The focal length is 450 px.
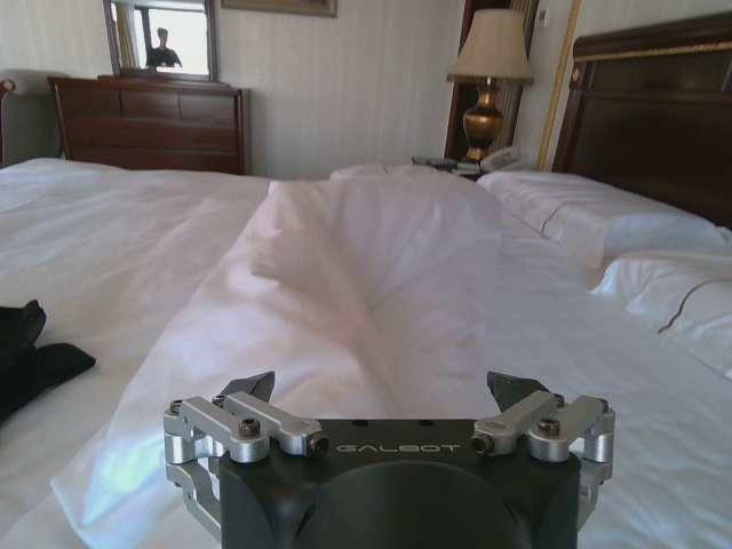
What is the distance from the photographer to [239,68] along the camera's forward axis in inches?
125.96

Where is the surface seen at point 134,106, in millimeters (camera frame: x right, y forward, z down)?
(-1428, 2799, -1082)

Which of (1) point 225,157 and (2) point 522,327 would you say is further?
(1) point 225,157

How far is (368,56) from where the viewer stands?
3272mm

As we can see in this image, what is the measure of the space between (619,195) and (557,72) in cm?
90.2

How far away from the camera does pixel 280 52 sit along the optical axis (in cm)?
319.1

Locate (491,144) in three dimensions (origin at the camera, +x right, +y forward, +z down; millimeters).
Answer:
(685, 2354, -705)

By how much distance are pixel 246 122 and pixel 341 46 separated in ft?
2.92

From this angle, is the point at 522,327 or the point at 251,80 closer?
the point at 522,327

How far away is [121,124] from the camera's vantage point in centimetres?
282.6

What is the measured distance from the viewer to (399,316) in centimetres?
52.9

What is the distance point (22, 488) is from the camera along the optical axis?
1.247ft

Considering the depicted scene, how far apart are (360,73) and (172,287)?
3.01m

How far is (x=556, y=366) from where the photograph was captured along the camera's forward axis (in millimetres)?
667

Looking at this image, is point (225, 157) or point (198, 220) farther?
point (225, 157)

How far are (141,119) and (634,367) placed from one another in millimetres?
3044

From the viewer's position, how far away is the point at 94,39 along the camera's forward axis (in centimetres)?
301.7
